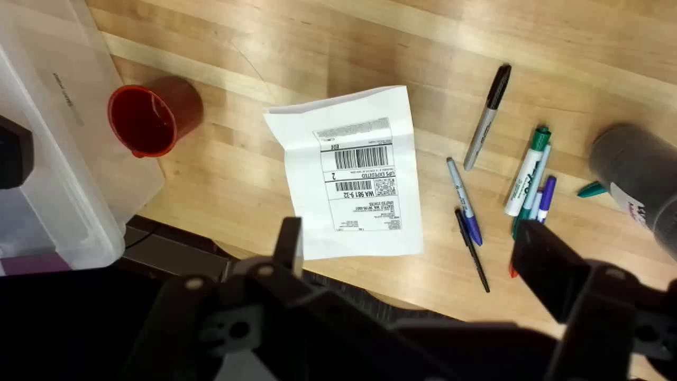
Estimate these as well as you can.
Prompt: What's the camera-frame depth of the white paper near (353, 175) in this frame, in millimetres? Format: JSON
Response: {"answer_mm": 441}

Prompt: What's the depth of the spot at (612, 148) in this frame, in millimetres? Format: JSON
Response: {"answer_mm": 416}

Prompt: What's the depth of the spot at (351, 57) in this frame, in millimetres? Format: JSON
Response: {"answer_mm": 461}

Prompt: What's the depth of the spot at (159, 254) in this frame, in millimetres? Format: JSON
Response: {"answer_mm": 1551}

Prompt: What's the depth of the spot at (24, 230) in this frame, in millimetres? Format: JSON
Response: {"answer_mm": 476}

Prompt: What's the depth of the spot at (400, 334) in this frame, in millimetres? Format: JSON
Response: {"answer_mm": 85}

